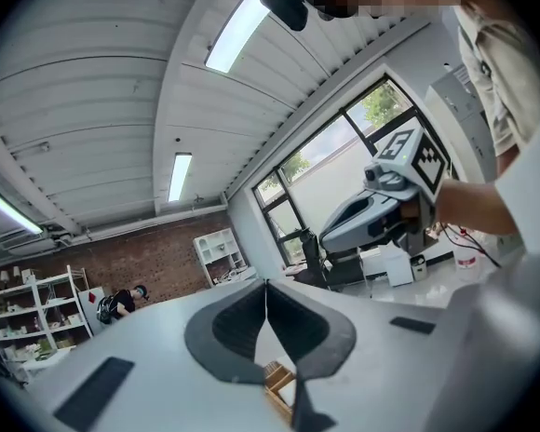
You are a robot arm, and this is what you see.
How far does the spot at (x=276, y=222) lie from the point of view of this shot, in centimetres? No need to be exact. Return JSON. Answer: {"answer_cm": 341}
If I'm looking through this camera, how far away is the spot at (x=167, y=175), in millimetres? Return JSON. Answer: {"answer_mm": 1976}
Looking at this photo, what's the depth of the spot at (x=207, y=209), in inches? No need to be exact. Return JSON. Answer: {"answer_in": 132}
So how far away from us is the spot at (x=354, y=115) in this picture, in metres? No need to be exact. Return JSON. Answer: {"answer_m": 1.73}
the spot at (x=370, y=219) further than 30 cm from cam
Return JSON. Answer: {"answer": false}
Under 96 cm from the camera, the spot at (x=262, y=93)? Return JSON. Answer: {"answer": false}
